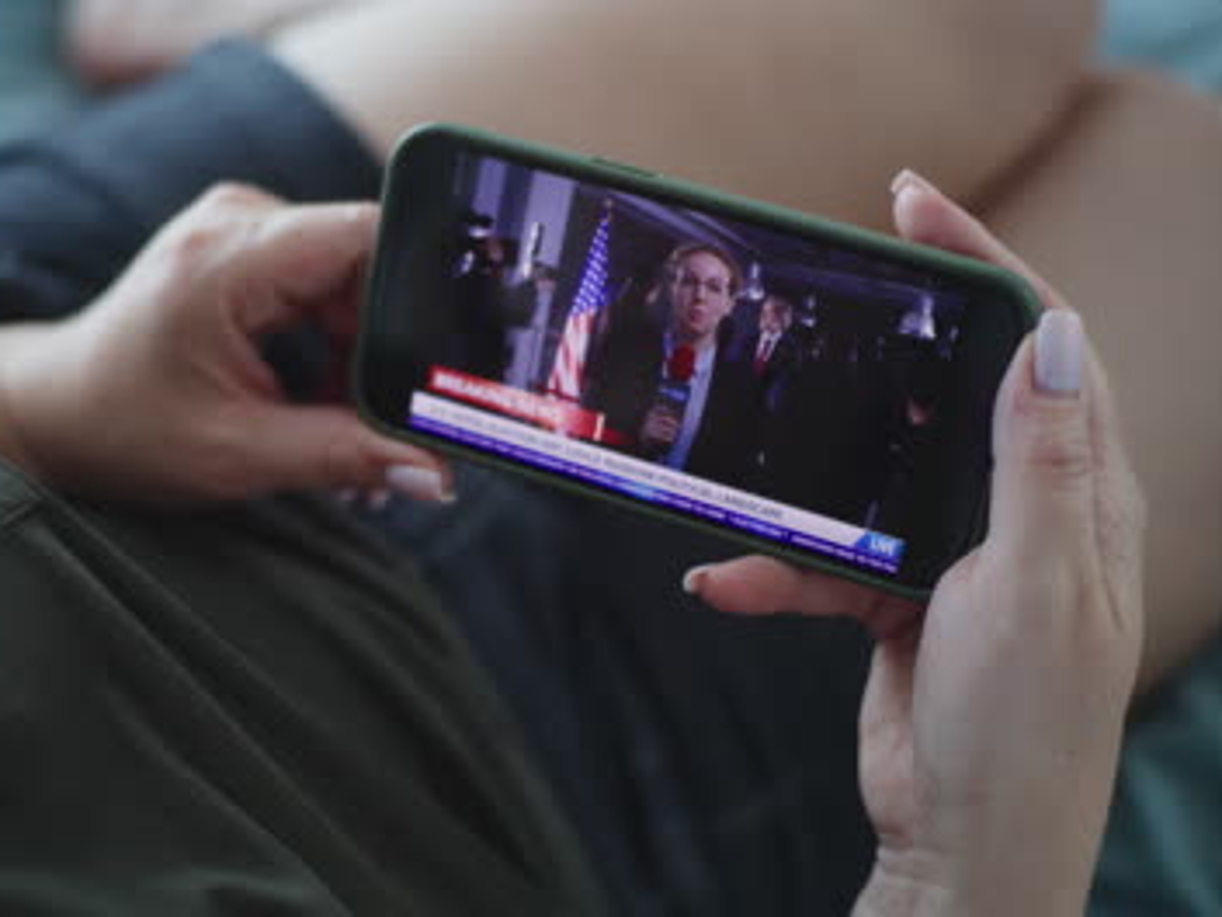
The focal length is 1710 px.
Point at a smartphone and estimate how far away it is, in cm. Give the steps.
Location: (689, 356)
Edges: (376, 258), (987, 446)
Size in pixels = sqrt((987 - 376)**2 + (446 - 258)**2) = 639 px
True size ~ 14.6 cm
Distance = focal length * true size / size in pixels = 1710 * 14.6 / 639 = 39.1 cm
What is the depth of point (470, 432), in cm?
42.3
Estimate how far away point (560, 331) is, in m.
0.402
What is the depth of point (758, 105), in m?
0.440
